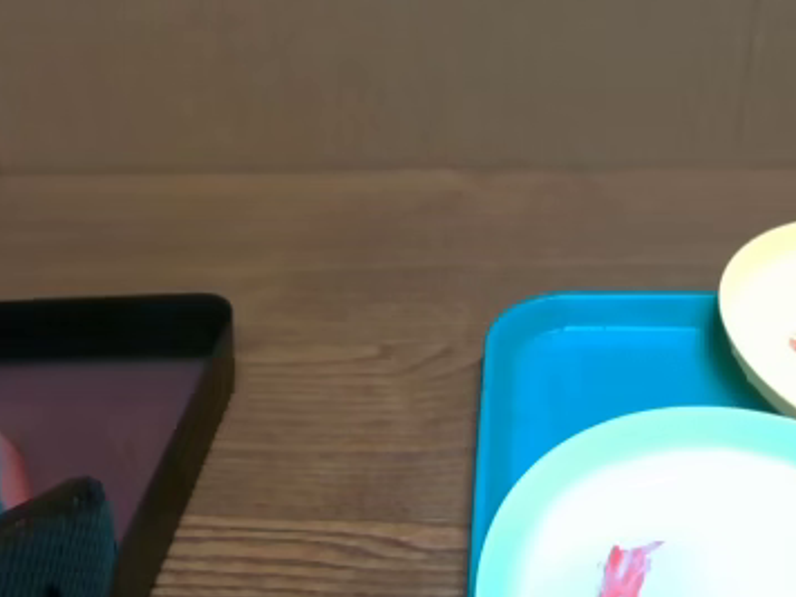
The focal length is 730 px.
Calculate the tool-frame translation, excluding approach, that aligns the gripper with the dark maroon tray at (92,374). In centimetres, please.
Left: 19.9 cm, down: 15.2 cm.

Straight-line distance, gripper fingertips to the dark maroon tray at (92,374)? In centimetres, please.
35.3 cm.

